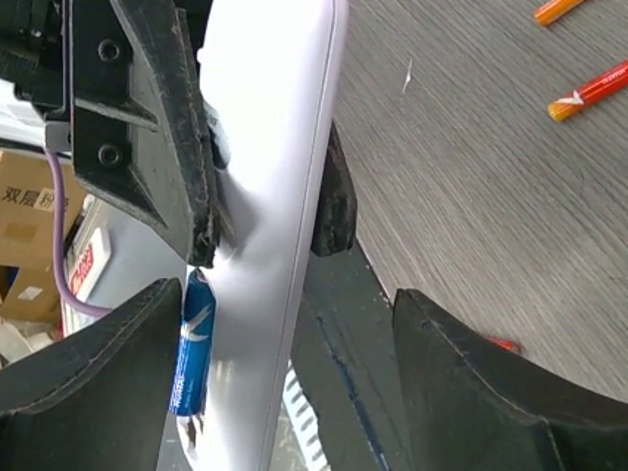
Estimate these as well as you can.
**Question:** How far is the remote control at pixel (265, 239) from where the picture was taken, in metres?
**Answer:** 0.120 m

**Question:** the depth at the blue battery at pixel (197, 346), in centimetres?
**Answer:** 14.2 cm

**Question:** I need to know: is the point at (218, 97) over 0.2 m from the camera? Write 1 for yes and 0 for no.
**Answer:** 0

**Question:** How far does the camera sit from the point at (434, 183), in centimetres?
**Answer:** 35.4 cm

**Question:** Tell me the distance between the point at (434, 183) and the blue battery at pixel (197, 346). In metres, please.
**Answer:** 0.242 m

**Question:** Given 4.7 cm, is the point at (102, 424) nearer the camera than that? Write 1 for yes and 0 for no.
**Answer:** 0

